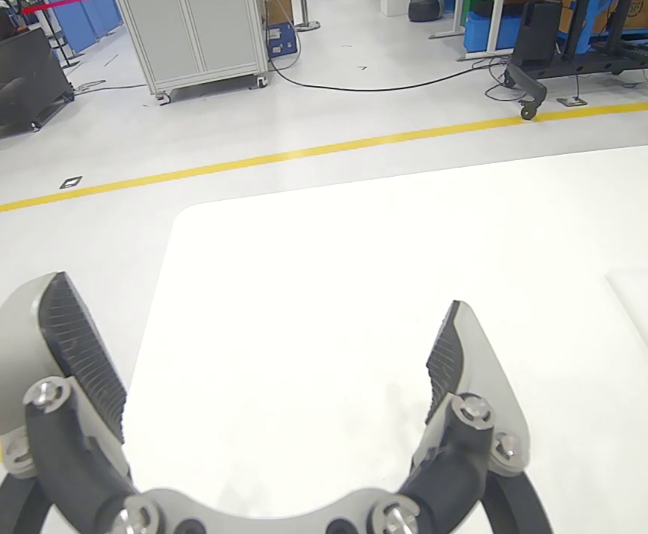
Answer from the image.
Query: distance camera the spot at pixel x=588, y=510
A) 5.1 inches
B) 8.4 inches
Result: B) 8.4 inches
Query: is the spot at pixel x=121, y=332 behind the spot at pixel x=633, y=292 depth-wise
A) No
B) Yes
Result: B) Yes
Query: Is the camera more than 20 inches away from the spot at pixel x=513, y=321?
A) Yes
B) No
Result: B) No
